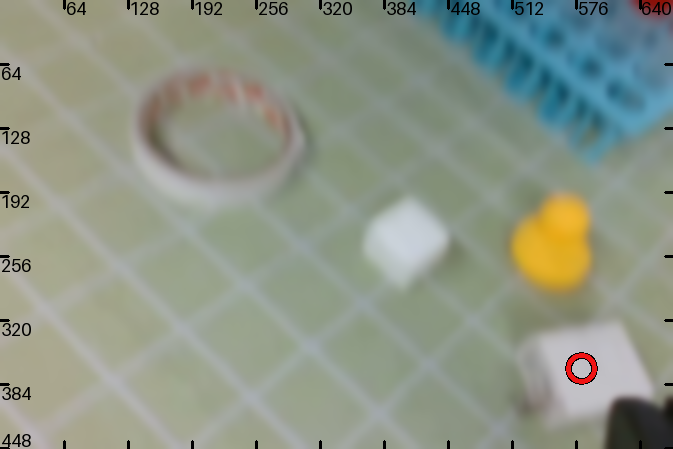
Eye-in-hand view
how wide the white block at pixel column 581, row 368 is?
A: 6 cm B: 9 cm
A: 6 cm

